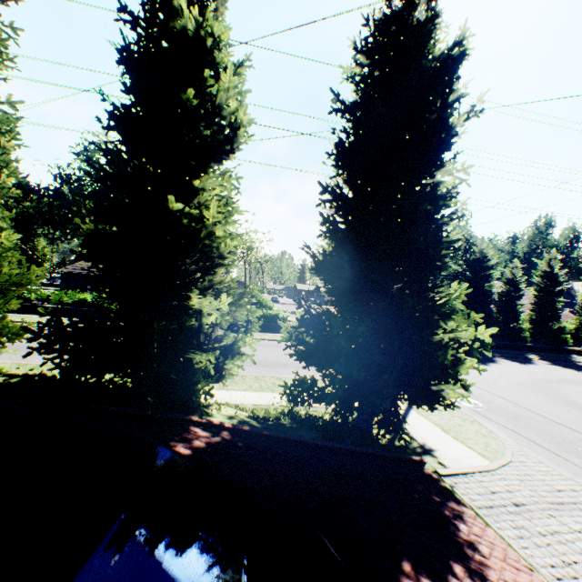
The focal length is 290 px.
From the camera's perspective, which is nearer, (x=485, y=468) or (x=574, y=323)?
(x=485, y=468)

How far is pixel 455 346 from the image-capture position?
7.09m

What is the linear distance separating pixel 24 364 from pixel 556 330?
41.7m

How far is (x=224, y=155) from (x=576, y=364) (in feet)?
109

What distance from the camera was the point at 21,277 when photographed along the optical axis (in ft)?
24.2

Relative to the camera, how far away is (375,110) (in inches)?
259

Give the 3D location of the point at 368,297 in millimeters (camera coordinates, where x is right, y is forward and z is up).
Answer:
(2057, 7699, -180)

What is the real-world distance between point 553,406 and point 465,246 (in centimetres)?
2470

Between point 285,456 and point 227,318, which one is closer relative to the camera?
point 285,456

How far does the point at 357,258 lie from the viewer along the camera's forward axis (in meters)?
6.95

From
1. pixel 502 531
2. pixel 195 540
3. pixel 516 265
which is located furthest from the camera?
pixel 516 265

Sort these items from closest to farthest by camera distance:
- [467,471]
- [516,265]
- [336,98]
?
[467,471] < [336,98] < [516,265]

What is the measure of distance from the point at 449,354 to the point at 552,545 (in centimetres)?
339

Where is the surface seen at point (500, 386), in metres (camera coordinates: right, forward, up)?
(10.82, 15.02, -4.90)

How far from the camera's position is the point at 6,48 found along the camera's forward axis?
7.29 m

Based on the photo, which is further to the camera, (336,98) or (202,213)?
(336,98)

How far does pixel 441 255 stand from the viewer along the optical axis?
7.66 meters

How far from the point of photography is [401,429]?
6293mm

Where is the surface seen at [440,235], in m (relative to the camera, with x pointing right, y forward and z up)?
(3.39, 6.59, 1.25)

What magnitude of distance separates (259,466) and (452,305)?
15.8ft

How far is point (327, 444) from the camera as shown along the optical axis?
657 centimetres

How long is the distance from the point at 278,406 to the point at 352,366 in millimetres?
3819

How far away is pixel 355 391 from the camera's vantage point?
686 cm
